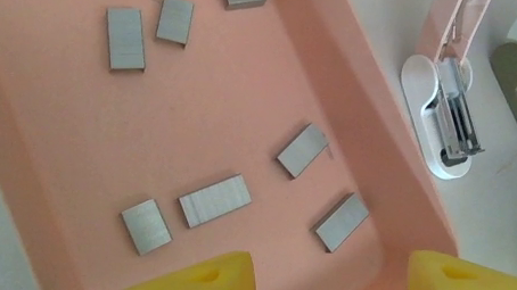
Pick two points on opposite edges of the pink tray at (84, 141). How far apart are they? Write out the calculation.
True size ≈ 14.0 cm
Opposite edges: (6, 202), (372, 56)
Size in the image = √((372 - 6)² + (202 - 56)²) = 394 px
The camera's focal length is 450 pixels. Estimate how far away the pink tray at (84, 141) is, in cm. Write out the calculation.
Depth = focal length × true size / size in the image = 450 × 14.0 / 394 = 16.0 cm
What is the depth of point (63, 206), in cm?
15.5
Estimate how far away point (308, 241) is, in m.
0.191
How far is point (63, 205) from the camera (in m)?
0.155
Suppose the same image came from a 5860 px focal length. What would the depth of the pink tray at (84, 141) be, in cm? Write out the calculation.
Depth = focal length × true size / size in the image = 5860 × 14.0 / 394 = 208.2 cm
